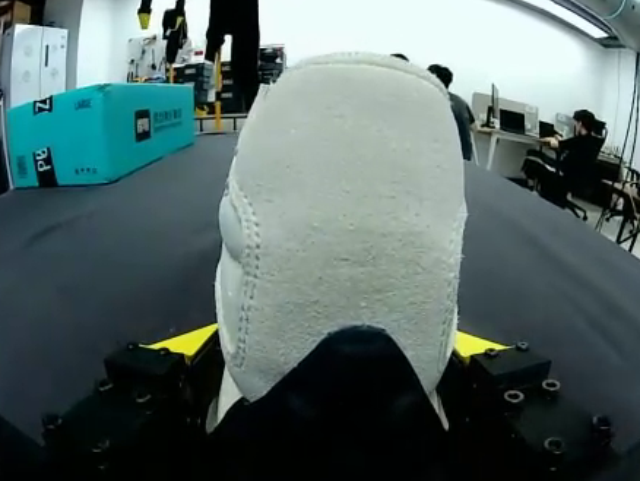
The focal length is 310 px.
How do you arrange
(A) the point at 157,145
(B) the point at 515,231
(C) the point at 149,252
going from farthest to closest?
(A) the point at 157,145
(B) the point at 515,231
(C) the point at 149,252

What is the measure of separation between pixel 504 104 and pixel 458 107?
133.6 centimetres

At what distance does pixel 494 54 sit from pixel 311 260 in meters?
3.885

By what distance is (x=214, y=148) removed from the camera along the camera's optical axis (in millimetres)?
659

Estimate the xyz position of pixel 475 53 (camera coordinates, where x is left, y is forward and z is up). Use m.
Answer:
(-1.744, 2.661, 2.058)

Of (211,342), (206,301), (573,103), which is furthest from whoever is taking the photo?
(573,103)

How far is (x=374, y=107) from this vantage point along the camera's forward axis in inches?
2.51

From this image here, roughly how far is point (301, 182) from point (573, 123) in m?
4.543

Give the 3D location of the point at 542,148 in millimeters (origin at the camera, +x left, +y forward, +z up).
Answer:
(-2560, 2750, 1000)

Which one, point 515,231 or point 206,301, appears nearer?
point 206,301

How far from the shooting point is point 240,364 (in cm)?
6.8

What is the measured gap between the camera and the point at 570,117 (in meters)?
2.850

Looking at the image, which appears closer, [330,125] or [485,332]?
[330,125]

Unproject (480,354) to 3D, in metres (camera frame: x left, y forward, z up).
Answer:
(-0.045, 0.075, -0.033)

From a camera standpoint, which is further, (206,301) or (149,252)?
(149,252)

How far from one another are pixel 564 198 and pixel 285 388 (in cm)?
357.0

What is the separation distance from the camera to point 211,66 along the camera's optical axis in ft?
7.805

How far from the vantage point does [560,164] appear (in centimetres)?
235.9

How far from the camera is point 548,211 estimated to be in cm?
34.1

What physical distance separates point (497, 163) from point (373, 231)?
3.999 m

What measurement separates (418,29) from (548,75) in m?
1.857

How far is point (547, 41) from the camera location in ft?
8.077

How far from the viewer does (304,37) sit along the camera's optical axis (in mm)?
2660
